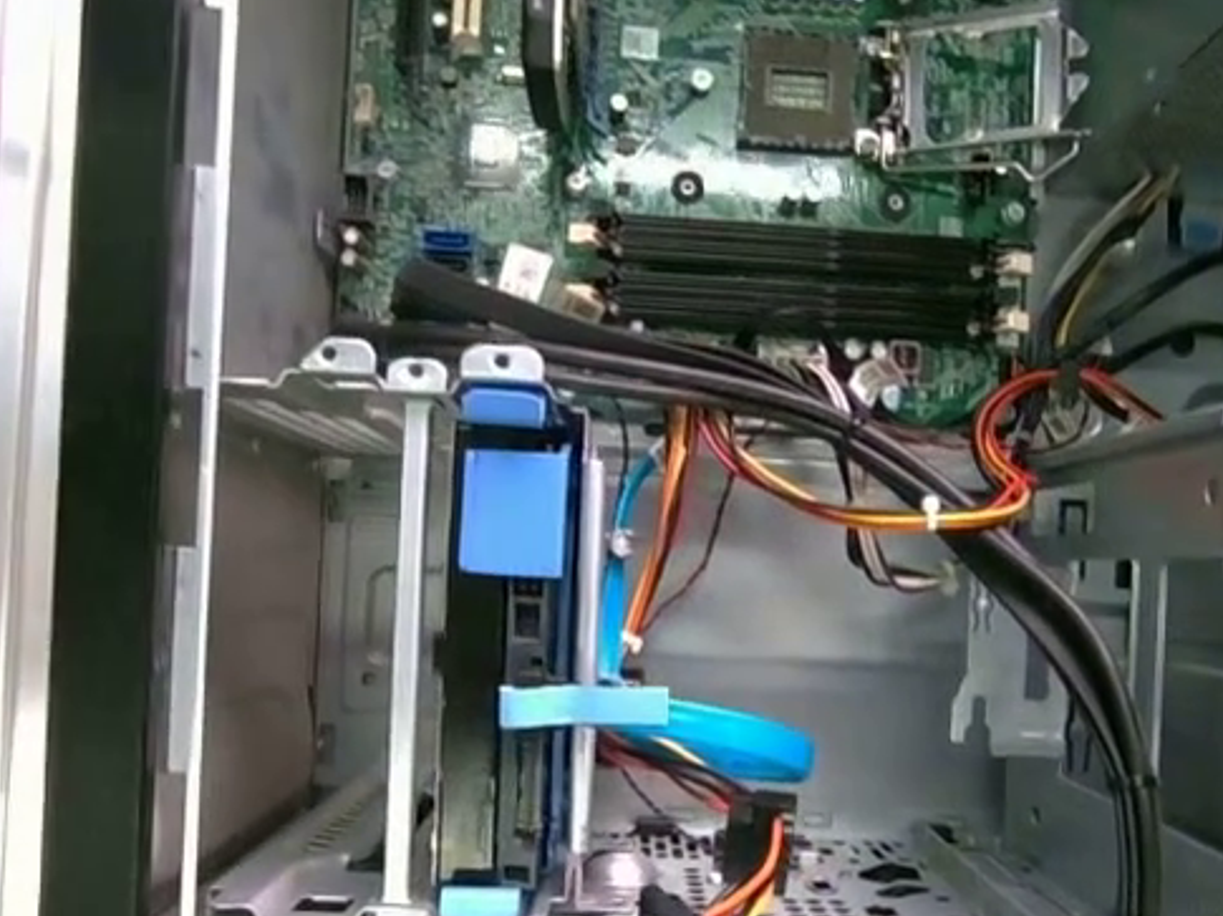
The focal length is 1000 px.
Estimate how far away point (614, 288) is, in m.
0.344
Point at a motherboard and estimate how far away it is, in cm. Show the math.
Pixel: (780, 155)
Opposite edges: (347, 130), (1035, 196)
Size in pixels = √((1035 - 347)² + (196 - 130)²) = 691 px
Physical size ≈ 24.7 cm
Distance = focal length · physical size / size in pixels = 1000 · 24.7 / 691 = 35.7 cm
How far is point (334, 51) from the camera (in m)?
0.337
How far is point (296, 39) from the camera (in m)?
0.301
